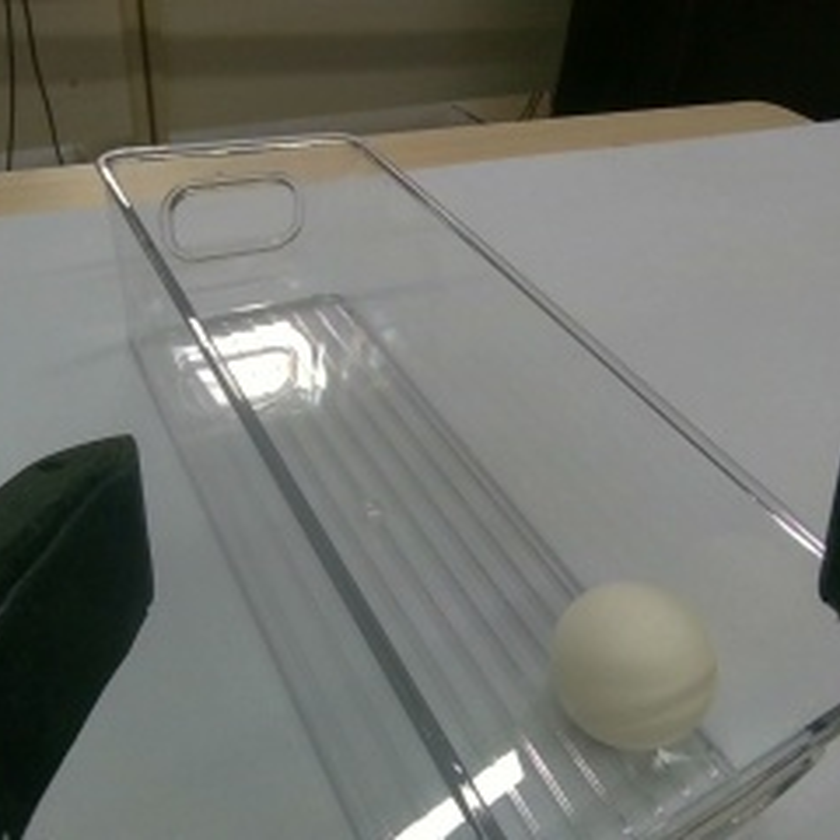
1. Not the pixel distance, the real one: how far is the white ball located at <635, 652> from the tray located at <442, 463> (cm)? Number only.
11.0
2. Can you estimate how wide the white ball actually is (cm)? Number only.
3.7
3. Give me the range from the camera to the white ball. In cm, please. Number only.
17.5
